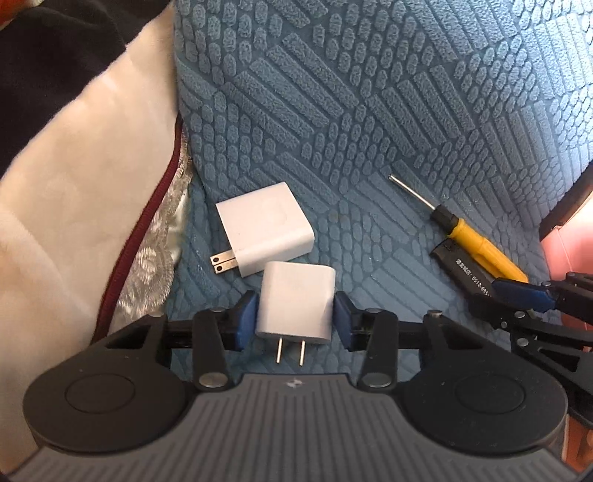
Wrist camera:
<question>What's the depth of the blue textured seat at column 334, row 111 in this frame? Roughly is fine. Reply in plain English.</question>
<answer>Somewhere near 15cm.</answer>
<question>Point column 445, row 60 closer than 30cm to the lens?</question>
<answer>yep</answer>
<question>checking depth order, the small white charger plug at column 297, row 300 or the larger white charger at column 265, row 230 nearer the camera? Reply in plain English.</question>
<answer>The small white charger plug is closer to the camera.</answer>
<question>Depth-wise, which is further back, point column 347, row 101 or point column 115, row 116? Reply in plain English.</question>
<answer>The more distant is point column 347, row 101.</answer>
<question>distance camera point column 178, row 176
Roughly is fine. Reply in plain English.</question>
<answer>Looks like 16cm.</answer>
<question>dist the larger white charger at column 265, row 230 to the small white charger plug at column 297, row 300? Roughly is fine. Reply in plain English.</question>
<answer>Close to 5cm.</answer>
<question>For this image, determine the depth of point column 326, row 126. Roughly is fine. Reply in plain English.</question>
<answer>Around 16cm.</answer>
